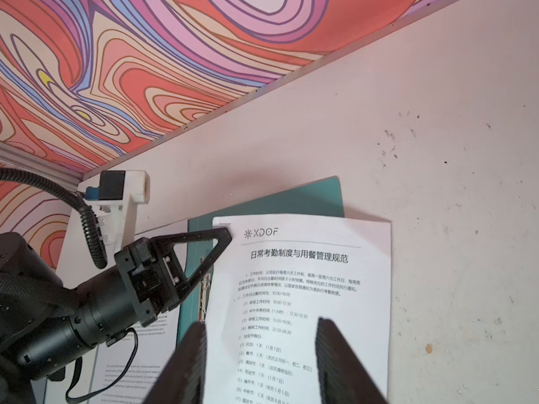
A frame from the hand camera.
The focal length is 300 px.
Which side would I find the teal folder at (315, 198) on relative to my fingers, left or right? Answer: Right.
From the tips of the fingers, how far forward along the approach axis is the teal folder at (315, 198)? Roughly is fine. Write numbers in words. Answer: Eleven inches.
